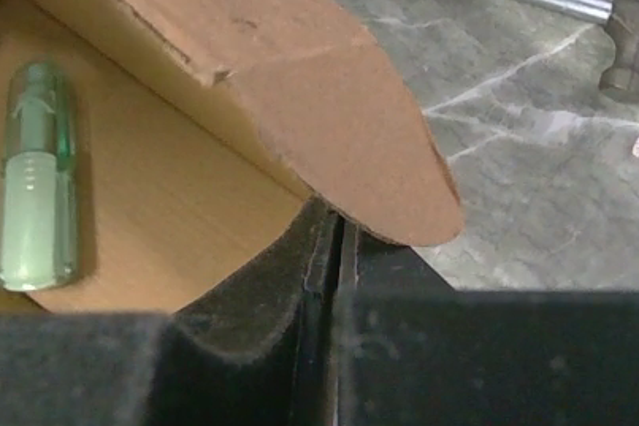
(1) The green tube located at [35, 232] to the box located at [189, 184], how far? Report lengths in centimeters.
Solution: approx. 5.5 cm
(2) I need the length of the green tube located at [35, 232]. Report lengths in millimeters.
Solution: approx. 86 mm
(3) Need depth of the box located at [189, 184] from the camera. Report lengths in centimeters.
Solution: approx. 26.2 cm
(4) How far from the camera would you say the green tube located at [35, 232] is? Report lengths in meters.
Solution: approx. 0.242 m
